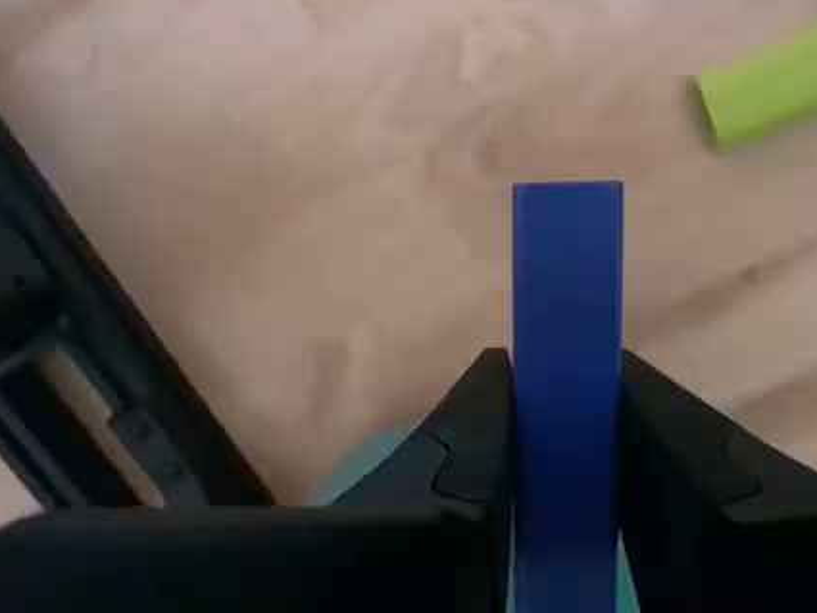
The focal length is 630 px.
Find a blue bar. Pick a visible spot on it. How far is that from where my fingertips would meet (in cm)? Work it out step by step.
Where the fingertips would meet: at (549, 383), depth ≈ 11.0 cm
Blue bar: at (566, 212), depth ≈ 8.1 cm
Ahead = object depth − fingertip depth = 8.1 − 11.0 = -2.9 cm
Right of the fingertips ≈ 0.0 cm
Down from the fingertips ≈ -2.7 cm
Total distance = √(ahead² + right² + down²) = √((-2.9)² + 0.0² + (-2.7)²) = 4.0 cm
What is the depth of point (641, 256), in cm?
22.6
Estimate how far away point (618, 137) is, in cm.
21.3
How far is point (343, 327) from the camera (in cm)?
24.2
